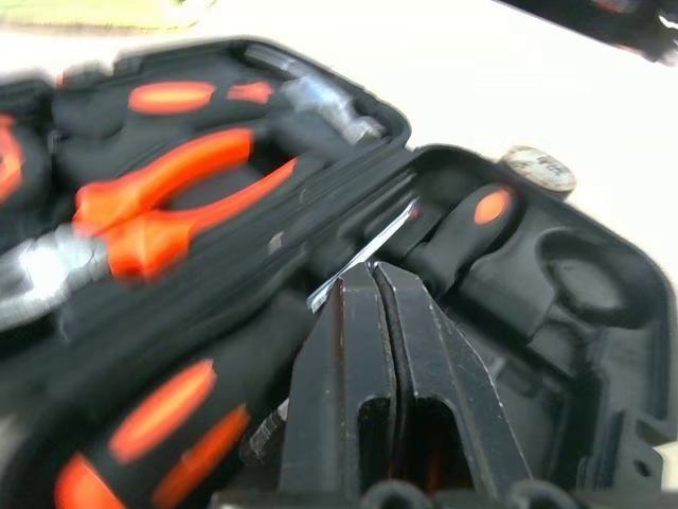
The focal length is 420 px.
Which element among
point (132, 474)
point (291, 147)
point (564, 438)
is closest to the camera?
point (132, 474)

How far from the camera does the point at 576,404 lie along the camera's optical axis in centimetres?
14.8

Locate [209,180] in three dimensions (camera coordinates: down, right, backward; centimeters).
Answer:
(-3.1, -5.4, -17.3)

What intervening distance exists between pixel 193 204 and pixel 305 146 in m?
0.06

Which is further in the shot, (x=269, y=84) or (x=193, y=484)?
(x=269, y=84)

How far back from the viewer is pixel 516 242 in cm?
18.4

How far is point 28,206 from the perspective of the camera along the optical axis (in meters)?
0.14

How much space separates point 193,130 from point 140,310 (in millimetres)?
102

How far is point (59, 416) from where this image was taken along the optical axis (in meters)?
0.10

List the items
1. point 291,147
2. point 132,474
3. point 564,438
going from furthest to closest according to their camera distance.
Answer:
point 291,147 → point 564,438 → point 132,474

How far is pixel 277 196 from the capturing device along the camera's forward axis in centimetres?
16.1

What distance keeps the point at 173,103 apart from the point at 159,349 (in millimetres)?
130

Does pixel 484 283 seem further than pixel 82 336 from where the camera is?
Yes

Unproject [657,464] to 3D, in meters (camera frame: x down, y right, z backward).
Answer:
(0.062, 0.094, -0.121)

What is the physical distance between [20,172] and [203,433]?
0.11m

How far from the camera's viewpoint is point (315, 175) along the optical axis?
6.97 inches

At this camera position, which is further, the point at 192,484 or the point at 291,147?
the point at 291,147

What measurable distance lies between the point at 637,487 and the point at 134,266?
0.518 feet

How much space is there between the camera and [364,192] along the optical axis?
17.6cm

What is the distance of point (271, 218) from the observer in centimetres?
15.1

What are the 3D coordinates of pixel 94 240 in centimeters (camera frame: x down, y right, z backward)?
(-0.5, -7.7, -13.1)

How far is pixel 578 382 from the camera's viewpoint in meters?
0.15
